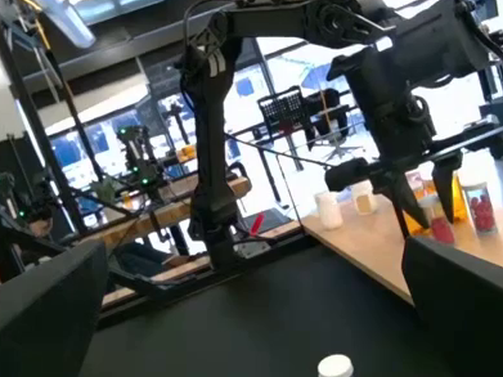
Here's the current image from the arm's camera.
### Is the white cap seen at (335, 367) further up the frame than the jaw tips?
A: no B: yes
A: no

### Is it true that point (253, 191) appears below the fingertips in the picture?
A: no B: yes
A: no

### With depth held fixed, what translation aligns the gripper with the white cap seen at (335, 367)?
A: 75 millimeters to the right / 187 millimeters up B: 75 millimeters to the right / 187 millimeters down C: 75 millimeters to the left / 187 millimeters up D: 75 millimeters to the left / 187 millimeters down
B: 75 millimeters to the right / 187 millimeters down

